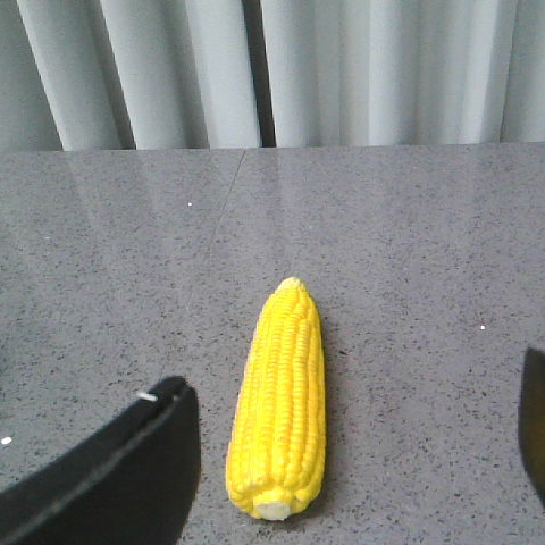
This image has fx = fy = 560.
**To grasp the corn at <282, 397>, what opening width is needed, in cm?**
I'd say 4.9 centimetres.

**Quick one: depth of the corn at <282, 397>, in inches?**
About 11.9 inches.

